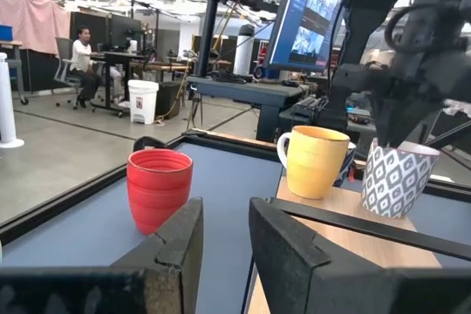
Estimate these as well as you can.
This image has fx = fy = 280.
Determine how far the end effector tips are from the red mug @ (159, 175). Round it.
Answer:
Around 25 cm, I'd say.
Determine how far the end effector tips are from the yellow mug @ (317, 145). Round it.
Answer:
Around 35 cm, I'd say.
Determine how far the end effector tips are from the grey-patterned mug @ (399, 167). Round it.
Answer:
Around 39 cm, I'd say.
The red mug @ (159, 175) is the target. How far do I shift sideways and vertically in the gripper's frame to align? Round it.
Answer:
The sideways and vertical offset from the gripper's axis to the red mug @ (159, 175) is 6 cm left and 8 cm down.
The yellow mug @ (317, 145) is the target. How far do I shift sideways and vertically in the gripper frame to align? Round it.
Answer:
It's 16 cm right and 7 cm down in the gripper's frame.
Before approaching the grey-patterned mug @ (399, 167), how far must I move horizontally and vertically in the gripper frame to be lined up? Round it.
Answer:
You'd move 27 cm right and 9 cm down.
